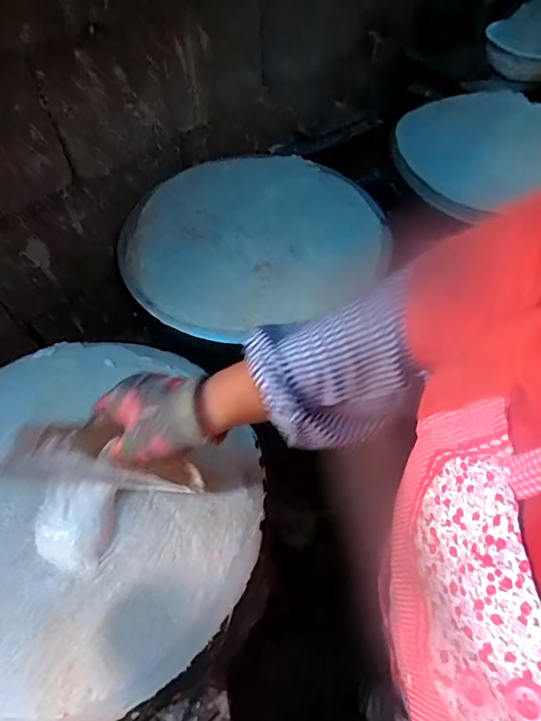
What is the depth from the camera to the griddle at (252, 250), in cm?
66.5
